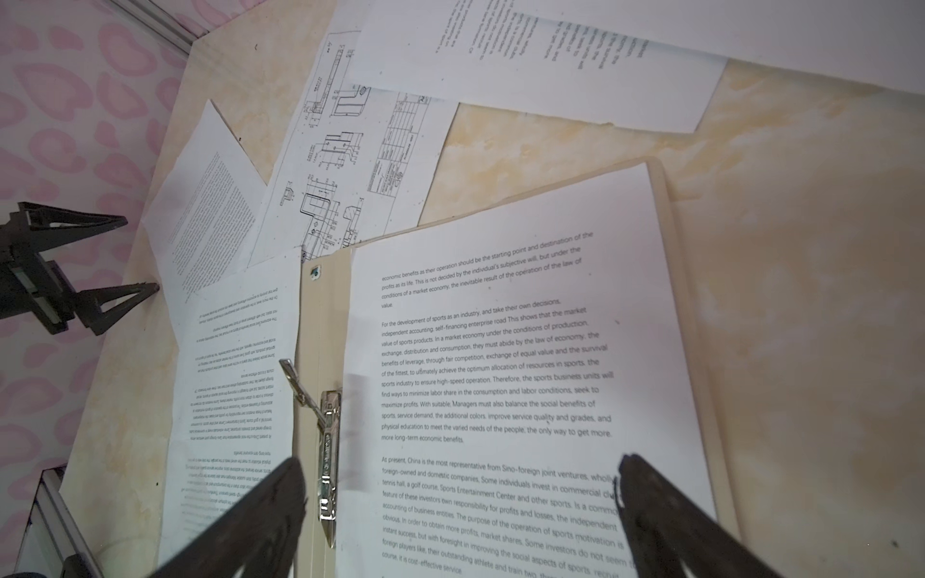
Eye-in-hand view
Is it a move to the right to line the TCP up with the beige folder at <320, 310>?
No

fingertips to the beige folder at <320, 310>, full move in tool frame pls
0.114 m left; 0.049 m down; 0.175 m forward

